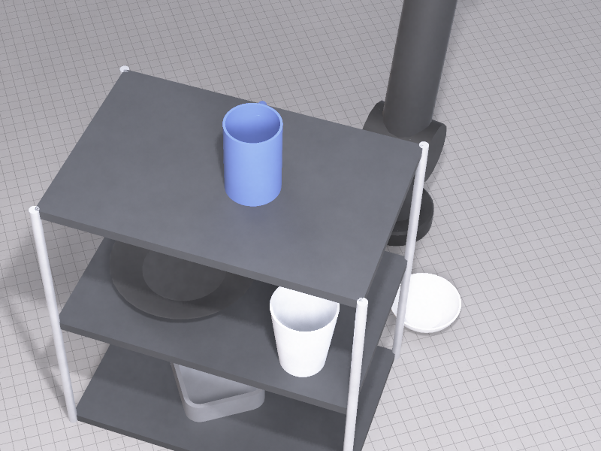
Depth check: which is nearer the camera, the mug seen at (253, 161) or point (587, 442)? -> the mug seen at (253, 161)
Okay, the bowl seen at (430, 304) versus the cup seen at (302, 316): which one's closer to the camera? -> the cup
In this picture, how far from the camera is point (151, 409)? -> 196 cm
